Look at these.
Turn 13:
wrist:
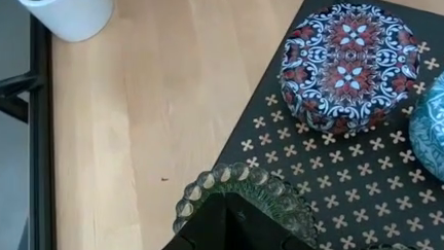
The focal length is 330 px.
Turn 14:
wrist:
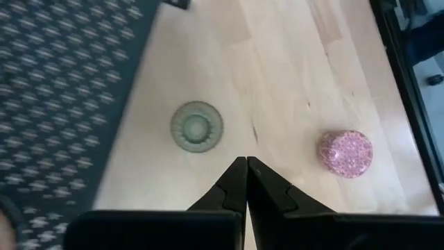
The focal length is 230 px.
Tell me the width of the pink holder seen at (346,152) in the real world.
About 0.071m
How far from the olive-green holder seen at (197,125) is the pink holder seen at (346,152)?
About 0.202m
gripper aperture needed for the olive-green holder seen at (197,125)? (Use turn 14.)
About 0.069m
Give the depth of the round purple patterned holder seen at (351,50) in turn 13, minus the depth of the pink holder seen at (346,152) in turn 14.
-0.141m
